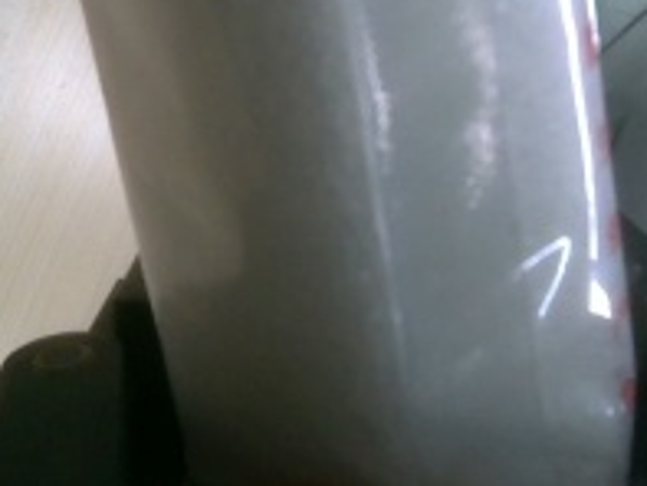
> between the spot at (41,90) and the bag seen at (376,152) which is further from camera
The spot at (41,90) is more distant.
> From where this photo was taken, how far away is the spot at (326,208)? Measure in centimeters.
Close to 6 centimeters.
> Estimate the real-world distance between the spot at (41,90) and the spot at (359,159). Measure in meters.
Roughly 0.31 meters.
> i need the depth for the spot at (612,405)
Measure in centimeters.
Close to 7 centimeters.
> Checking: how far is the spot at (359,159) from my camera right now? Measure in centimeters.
Roughly 6 centimeters.
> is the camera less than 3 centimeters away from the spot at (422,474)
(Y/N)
N.
